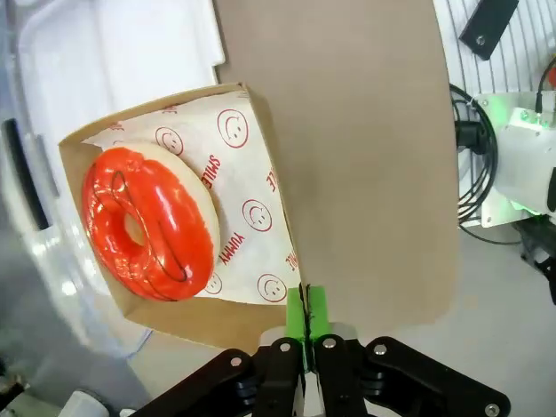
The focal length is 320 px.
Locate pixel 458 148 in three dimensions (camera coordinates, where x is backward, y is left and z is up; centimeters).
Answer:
(-48.7, -30.9, 10.3)

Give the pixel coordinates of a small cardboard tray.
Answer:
[194, 318]

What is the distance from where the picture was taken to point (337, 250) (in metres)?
0.42

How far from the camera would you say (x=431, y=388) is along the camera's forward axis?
0.08 metres

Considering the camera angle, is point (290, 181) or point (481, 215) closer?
point (290, 181)

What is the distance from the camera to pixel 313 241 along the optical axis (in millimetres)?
414

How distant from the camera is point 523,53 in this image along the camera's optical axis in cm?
42.5

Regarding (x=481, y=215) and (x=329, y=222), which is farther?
(x=481, y=215)

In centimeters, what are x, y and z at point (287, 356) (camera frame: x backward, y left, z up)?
(-9.9, -0.3, -4.9)

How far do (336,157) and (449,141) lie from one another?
0.15 meters

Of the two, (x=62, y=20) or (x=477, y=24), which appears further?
(x=477, y=24)

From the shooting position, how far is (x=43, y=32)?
0.30 metres

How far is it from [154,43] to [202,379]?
1.147 feet

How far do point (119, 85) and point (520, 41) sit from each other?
66.5 cm

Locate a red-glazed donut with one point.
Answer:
(151, 224)

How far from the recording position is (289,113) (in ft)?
1.19

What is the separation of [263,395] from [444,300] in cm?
44.8

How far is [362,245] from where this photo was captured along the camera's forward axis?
41.7cm

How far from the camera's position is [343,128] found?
369 millimetres
